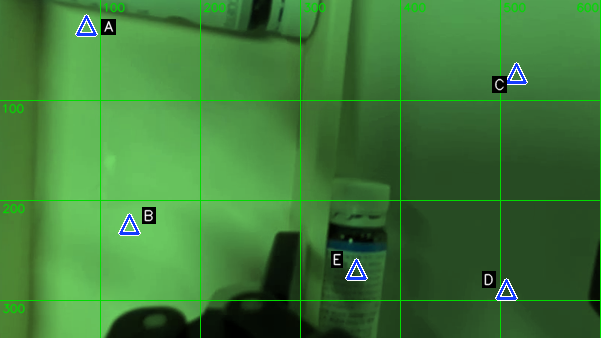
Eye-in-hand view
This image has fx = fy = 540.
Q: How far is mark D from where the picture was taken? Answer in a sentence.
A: Its depth is about 212 mm.
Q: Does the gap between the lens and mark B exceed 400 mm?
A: nope
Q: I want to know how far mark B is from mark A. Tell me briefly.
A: Estimated: 62 mm.
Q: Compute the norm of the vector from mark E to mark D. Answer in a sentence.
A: It's about 76 mm.
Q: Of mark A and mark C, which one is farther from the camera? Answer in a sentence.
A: Mark C is further away.
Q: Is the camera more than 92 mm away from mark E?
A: yep
